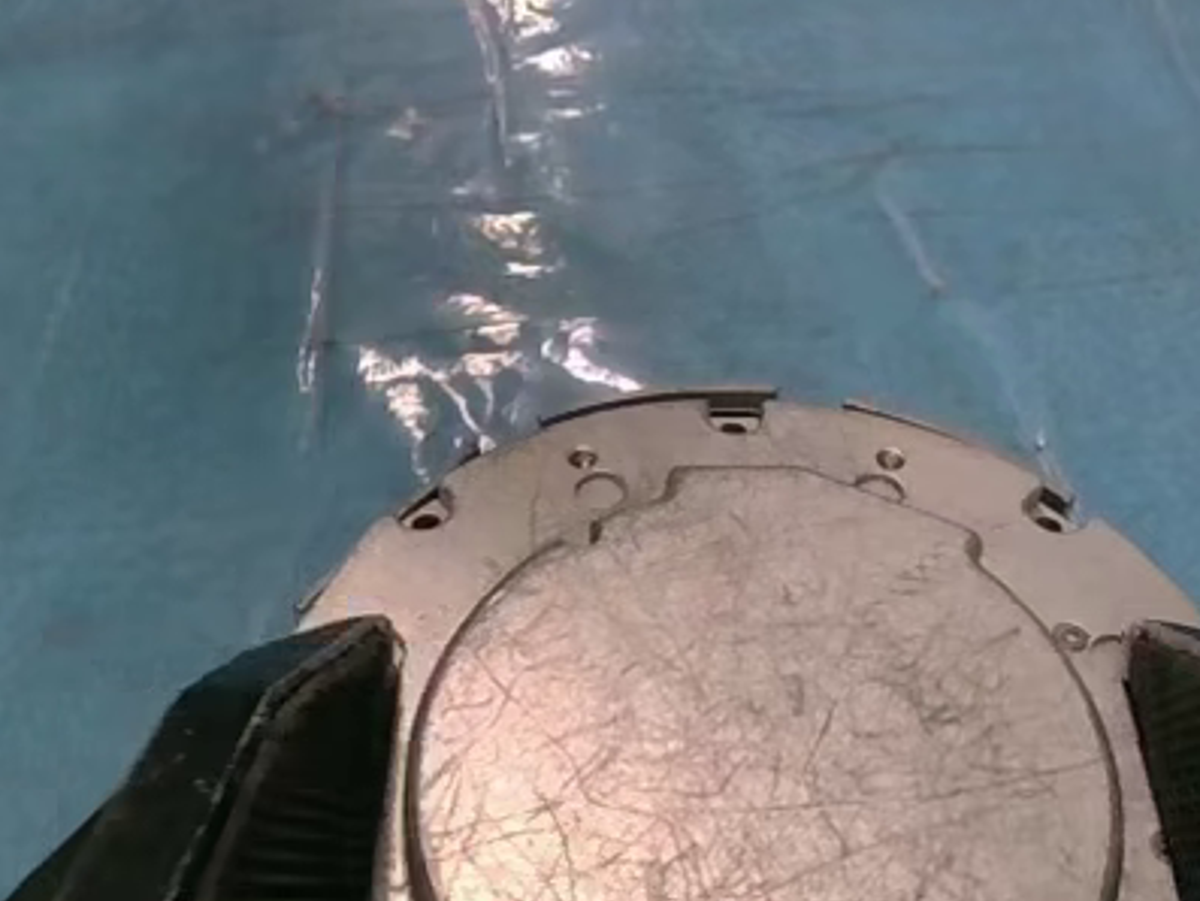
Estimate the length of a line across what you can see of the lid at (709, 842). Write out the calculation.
Physical size: about 5.9 cm
Endpoints: (388, 859), (1152, 821)
Size in pixels = sqrt((1152 - 388)^2 + (859 - 821)^2) = 765 px
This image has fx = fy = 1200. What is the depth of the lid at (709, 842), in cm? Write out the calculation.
Distance = focal length * physical size / size in pixels = 1200 * 5.9 / 765 = 9.3 cm
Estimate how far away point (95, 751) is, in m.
0.145
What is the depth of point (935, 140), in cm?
23.3
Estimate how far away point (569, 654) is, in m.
0.098
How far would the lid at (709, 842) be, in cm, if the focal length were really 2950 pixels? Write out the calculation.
Distance = focal length * physical size / size in pixels = 2950 * 5.9 / 765 = 22.8 cm
